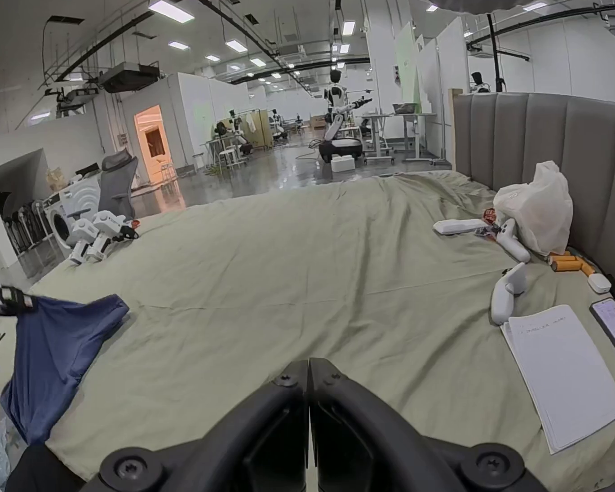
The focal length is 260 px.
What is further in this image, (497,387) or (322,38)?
(322,38)

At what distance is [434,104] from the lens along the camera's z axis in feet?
9.693

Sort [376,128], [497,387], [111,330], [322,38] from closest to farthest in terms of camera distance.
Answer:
[497,387], [111,330], [376,128], [322,38]

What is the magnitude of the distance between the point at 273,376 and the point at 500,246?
21.06 inches

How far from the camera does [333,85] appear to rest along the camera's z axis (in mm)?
3541

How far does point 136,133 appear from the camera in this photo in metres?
5.938

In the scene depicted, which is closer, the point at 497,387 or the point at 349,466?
the point at 349,466

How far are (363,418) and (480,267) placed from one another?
1.589 ft

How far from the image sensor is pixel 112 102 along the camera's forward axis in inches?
207.21

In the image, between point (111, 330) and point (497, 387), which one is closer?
point (497, 387)

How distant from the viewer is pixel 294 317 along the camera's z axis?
1.335 ft

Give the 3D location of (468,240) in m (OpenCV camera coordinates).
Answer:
(0.369, -0.014, 0.509)

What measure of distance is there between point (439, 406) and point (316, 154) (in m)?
5.108

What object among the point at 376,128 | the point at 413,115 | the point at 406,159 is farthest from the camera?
the point at 376,128

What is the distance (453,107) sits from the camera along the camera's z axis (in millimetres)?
877

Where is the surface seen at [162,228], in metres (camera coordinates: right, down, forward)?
(-0.611, -0.074, 0.969)

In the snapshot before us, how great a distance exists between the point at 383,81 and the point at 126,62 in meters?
6.317

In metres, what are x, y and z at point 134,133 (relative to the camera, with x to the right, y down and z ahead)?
(-5.078, -3.312, 5.952)

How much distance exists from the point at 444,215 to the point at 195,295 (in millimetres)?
651

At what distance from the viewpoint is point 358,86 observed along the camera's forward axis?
227.53 inches

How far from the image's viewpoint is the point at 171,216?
3.621 ft

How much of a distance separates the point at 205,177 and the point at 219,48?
4161 mm

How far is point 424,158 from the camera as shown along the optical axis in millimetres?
3423
